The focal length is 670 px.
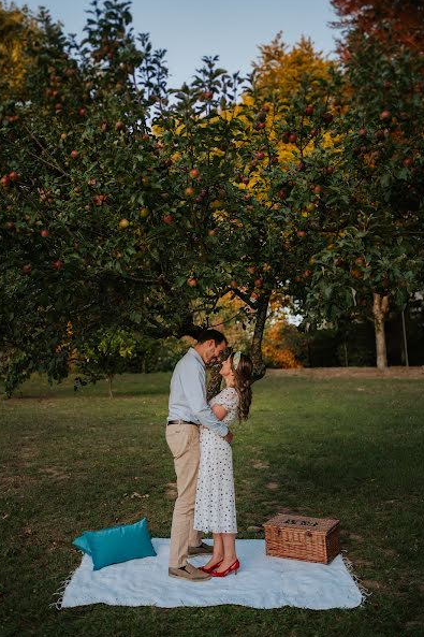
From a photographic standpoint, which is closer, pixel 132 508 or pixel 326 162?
pixel 326 162

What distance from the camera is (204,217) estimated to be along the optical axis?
503cm

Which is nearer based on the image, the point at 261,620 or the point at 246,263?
the point at 261,620

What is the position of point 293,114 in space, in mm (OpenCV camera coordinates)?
(644, -1609, 5296)

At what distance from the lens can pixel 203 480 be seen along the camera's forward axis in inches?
204

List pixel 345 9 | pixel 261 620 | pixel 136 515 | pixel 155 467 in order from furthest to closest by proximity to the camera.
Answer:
1. pixel 345 9
2. pixel 155 467
3. pixel 136 515
4. pixel 261 620

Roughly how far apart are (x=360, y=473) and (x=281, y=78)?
14.8 meters

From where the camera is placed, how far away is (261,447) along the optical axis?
33.7 ft

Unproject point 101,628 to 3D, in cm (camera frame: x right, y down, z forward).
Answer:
(-70, 197, 426)

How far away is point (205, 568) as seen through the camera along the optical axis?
522 cm

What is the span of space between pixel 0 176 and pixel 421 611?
4.42m

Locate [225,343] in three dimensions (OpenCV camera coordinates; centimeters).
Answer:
(11, 20, 536)

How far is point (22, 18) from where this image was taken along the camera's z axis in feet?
74.9

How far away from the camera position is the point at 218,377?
21.4 feet

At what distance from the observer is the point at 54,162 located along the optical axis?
566 centimetres

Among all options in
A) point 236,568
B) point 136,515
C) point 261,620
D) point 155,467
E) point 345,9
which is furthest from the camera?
point 345,9

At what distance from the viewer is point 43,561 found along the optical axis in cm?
561

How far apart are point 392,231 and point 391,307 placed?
15841 mm

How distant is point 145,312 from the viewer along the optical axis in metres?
5.41

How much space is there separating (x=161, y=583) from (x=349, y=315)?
2.42m

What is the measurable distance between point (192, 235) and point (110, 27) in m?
1.85

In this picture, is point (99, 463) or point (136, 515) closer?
point (136, 515)

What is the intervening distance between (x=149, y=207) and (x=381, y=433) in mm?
7677
